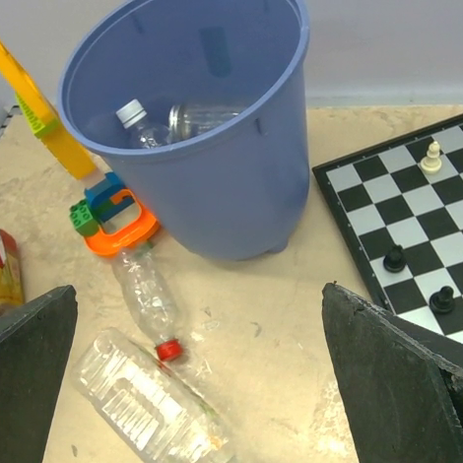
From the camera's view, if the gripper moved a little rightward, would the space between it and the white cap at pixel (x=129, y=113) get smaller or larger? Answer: Larger.
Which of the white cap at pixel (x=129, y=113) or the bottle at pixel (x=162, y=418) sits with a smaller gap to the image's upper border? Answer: The white cap.
